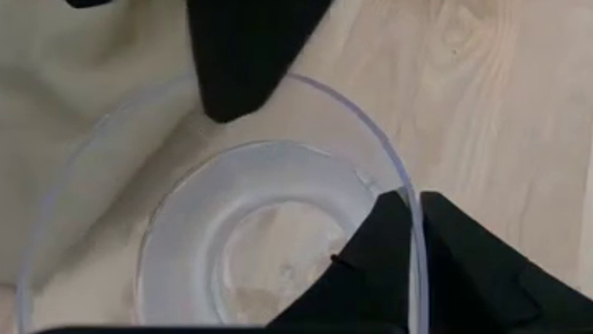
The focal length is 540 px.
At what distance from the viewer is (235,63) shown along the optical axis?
0.081 m

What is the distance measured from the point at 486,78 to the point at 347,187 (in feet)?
0.552

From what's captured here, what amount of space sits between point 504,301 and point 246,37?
0.050 metres

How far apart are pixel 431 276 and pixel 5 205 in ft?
0.815

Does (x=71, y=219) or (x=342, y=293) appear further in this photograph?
(x=71, y=219)

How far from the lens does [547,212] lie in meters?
0.244

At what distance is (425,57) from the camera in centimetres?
29.0

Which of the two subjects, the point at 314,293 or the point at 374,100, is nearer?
the point at 314,293

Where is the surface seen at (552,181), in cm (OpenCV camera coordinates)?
(12.6, 0.7, 25.0)

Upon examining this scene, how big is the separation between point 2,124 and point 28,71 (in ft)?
0.105

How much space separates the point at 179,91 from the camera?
263 mm

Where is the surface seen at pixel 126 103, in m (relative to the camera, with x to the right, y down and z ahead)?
(-0.083, -0.032, 0.271)

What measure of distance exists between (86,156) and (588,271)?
236 mm

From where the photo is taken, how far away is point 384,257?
0.075 meters

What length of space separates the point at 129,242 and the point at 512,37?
23.1 cm

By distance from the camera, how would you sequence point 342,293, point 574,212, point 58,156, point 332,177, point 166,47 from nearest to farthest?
point 342,293 < point 332,177 < point 574,212 < point 58,156 < point 166,47

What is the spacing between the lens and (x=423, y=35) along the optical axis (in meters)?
0.296

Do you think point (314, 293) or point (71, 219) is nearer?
point (314, 293)

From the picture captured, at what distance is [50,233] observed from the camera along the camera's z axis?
10.18 inches

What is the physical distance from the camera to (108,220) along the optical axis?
0.274 meters

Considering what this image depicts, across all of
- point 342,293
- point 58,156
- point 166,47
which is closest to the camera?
point 342,293

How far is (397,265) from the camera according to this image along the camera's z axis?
7.2 centimetres

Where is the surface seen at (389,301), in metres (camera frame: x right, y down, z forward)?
(0.011, 0.016, 0.063)
